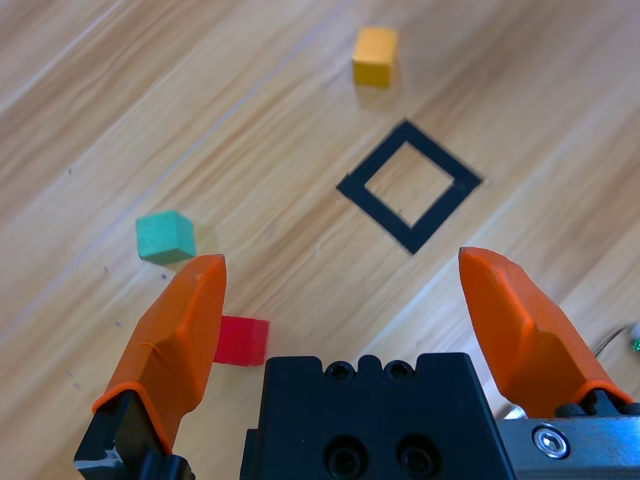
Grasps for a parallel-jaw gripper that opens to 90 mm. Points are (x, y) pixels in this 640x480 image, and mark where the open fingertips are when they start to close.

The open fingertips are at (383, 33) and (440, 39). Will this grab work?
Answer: No

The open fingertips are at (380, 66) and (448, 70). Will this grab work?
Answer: No

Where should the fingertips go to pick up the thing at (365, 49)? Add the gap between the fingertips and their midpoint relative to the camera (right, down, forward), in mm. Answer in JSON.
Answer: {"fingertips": [[349, 62], [406, 68]], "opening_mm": 61, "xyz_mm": [62, -188, 413]}

